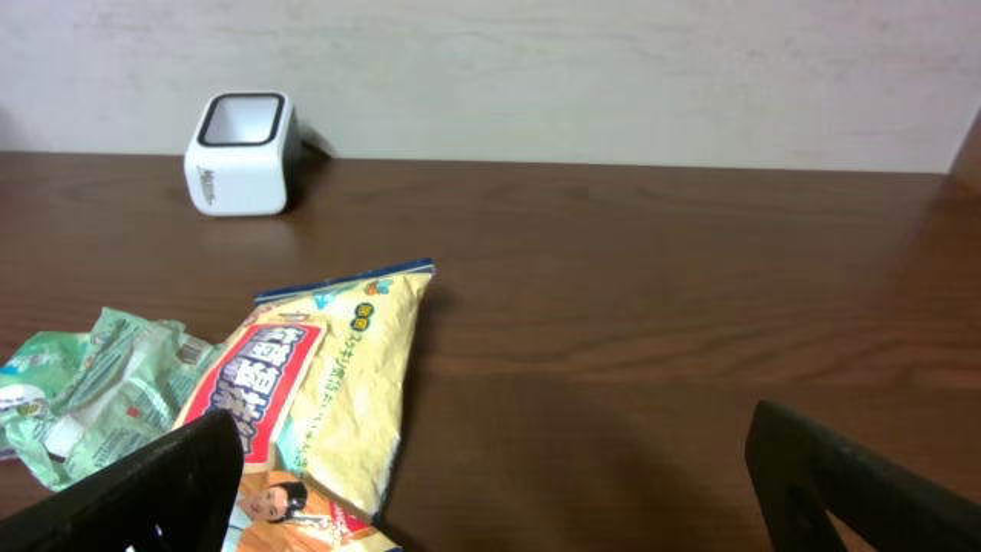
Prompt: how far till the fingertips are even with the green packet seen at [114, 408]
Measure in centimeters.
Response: 11.7 cm.

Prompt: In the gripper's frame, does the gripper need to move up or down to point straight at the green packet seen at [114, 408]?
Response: Down.

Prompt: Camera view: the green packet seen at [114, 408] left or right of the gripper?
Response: Left.

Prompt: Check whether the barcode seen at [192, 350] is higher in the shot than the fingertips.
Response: Yes.

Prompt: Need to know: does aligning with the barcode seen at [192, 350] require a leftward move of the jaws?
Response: Yes.

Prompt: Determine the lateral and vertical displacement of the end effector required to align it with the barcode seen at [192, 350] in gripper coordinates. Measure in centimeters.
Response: Left by 17.6 cm; down by 9.2 cm.

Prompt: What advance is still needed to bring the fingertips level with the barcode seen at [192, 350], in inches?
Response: 6.9 in.

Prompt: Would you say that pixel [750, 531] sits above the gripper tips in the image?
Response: No.

